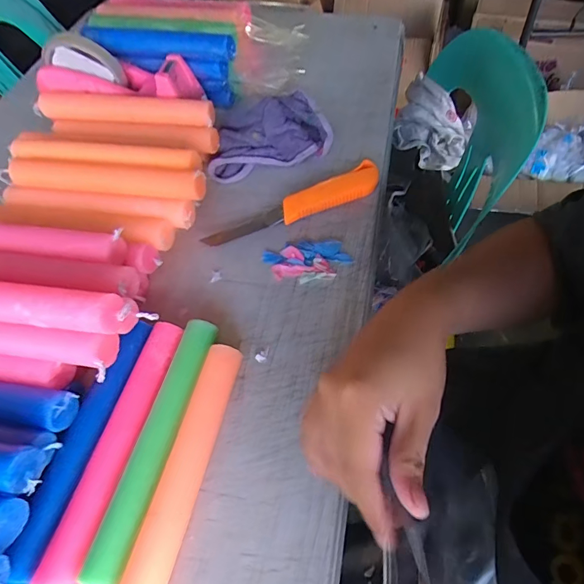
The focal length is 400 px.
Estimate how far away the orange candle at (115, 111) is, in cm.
46.6
